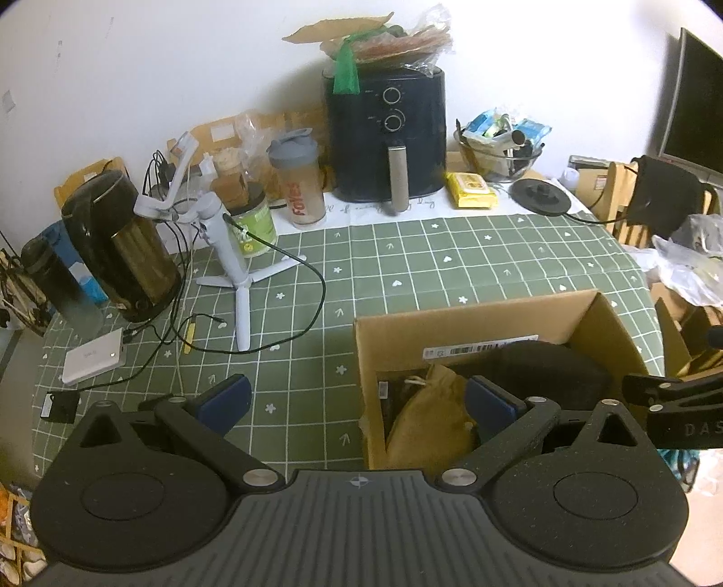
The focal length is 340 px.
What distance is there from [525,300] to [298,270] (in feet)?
1.301

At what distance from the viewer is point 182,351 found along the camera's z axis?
486 millimetres

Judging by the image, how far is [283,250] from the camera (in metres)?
0.626

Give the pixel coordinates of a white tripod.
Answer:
(231, 271)

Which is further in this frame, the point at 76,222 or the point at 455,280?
the point at 455,280

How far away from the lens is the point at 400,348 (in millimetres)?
316

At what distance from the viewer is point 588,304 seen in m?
0.297

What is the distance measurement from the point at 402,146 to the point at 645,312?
0.544 meters

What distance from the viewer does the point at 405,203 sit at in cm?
61.9

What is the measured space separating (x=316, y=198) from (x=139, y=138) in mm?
781

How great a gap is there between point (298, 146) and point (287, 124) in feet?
1.299

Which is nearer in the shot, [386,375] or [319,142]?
[386,375]

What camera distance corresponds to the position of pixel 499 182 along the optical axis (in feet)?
2.386

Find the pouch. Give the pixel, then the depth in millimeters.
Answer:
(429,416), 312 millimeters

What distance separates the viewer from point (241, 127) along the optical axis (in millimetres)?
756

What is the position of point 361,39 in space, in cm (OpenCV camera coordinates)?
(0.4, -42.9, 42.9)

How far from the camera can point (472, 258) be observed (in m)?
0.567

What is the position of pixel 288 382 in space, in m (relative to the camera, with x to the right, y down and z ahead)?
(-0.095, 0.109, 0.440)

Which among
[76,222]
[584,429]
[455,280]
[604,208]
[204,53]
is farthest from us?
[204,53]
